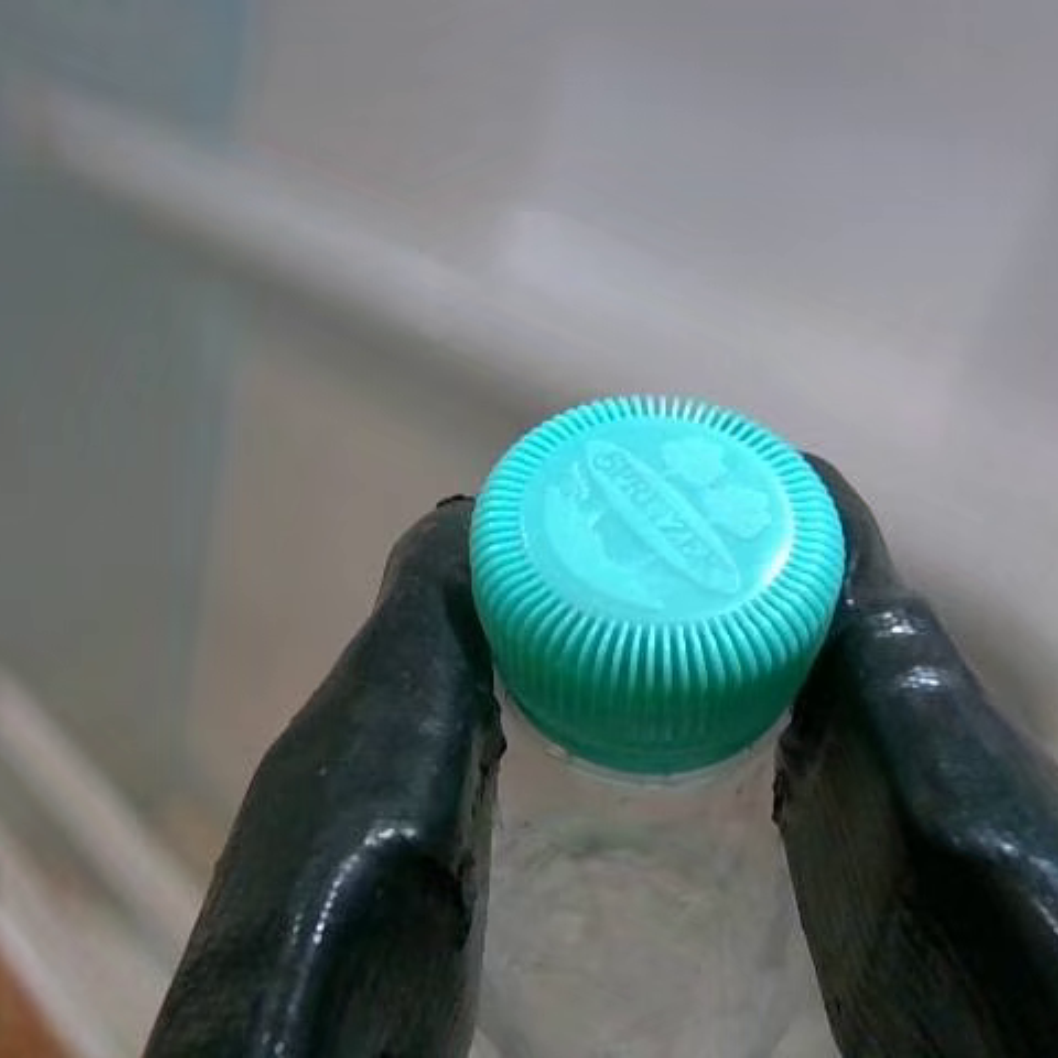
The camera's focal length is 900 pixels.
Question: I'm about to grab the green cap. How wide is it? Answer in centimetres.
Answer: Looks like 3.1 centimetres.

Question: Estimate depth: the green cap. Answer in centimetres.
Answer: That's 7.5 centimetres.

